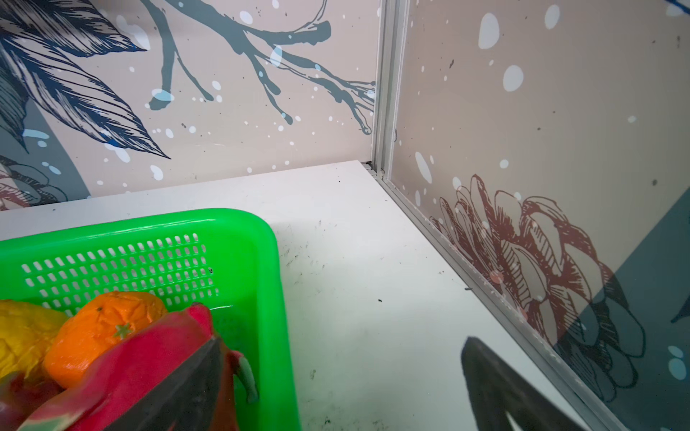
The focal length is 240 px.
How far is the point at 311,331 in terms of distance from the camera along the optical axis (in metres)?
0.24

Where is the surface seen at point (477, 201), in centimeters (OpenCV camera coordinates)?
(18.2, -1.3, 33.1)

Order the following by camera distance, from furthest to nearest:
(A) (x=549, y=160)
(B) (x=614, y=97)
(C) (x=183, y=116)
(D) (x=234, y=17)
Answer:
(C) (x=183, y=116)
(D) (x=234, y=17)
(A) (x=549, y=160)
(B) (x=614, y=97)

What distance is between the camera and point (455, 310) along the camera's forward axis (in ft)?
0.85

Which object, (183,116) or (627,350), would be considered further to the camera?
(183,116)

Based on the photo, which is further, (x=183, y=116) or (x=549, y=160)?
(x=183, y=116)

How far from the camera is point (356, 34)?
0.44m

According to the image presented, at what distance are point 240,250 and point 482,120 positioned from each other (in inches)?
12.18

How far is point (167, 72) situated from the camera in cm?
39.5

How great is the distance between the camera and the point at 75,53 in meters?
0.35

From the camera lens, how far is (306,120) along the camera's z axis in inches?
19.58

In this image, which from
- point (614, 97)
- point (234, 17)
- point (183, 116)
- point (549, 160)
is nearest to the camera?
point (614, 97)

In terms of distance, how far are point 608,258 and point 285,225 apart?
0.36 meters

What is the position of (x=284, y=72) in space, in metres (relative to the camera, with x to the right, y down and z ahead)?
(-0.109, -0.240, 0.443)

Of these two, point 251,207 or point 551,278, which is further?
point 251,207

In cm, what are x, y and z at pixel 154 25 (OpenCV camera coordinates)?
(-28.6, -26.3, 36.3)

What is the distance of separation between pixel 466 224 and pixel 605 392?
0.21m

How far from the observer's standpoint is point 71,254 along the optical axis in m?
0.20

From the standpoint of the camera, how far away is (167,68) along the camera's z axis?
392 millimetres

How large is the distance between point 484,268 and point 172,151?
56.1 cm

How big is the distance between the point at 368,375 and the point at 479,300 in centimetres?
14.7

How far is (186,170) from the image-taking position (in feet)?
1.54

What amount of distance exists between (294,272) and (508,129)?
11.44 inches
